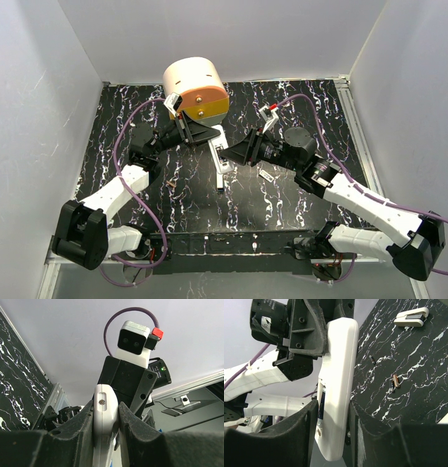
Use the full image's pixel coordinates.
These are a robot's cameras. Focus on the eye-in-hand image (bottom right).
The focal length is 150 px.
<question>longest dimension the remote control at column 339, row 369
A) 12.7 centimeters B) 8.1 centimeters</question>
<answer>A</answer>
<question>What's the range from the camera to the remote control at column 339, row 369?
A) 20.7 centimeters B) 12.3 centimeters C) 58.4 centimeters D) 34.8 centimeters</question>
<answer>B</answer>
